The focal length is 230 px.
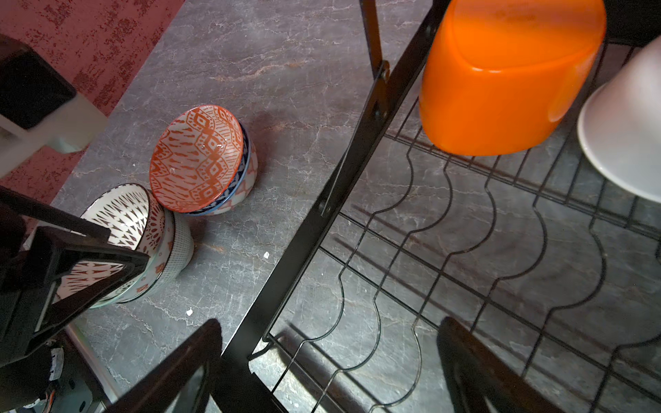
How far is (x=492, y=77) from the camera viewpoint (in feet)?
0.483

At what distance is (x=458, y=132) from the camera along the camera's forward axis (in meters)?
0.191

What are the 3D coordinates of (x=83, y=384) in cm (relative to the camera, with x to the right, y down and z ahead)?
(-29.6, 21.0, 28.2)

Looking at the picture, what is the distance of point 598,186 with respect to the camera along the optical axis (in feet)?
0.633

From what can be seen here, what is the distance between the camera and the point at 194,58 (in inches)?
16.94

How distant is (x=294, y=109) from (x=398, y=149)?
152mm

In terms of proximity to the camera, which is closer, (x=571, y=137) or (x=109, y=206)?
(x=571, y=137)

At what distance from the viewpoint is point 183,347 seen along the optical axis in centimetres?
7.9

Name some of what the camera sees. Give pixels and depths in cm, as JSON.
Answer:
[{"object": "curved dividers", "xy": [494, 214], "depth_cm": 21.0}, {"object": "grey-dotted bowl", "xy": [179, 246], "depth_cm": 25.6}, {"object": "blue-rimmed bowl", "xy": [246, 179], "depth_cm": 24.8}]

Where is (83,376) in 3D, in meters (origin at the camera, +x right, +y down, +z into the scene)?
(-0.300, 0.203, 0.287)

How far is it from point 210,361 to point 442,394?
18.9cm

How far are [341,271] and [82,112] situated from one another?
219 millimetres

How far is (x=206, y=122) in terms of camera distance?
279mm

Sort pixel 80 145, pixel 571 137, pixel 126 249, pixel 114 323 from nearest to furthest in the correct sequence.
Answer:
pixel 80 145
pixel 126 249
pixel 571 137
pixel 114 323

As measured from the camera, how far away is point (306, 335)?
230 mm

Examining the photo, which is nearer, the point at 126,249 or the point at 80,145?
the point at 80,145

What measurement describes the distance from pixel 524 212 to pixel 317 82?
27.3 centimetres

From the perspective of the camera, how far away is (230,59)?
397 millimetres
